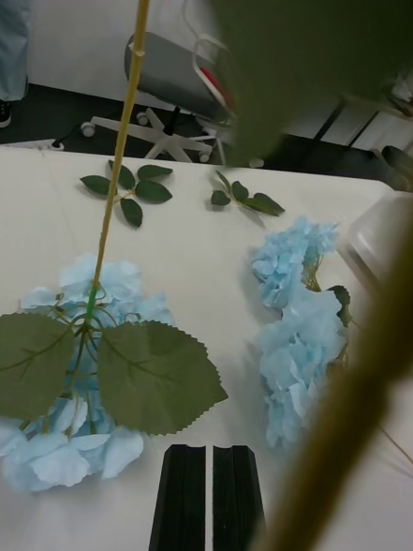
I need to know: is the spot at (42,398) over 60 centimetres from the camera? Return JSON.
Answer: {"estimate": false}
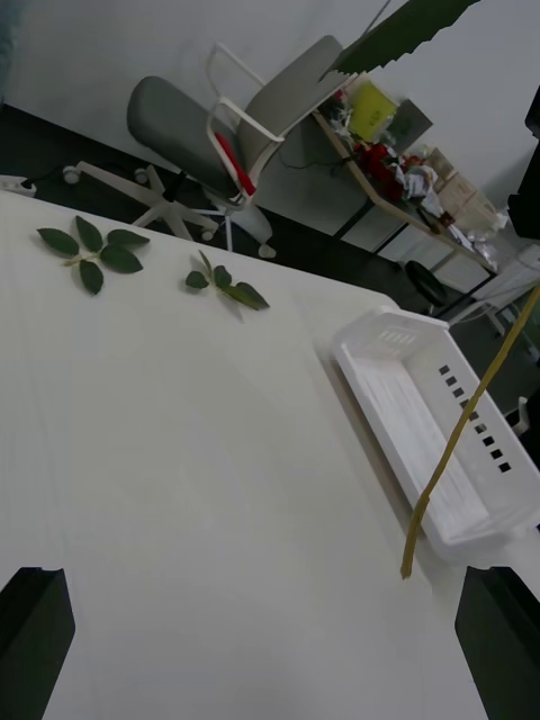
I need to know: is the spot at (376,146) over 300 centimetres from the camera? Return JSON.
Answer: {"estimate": false}
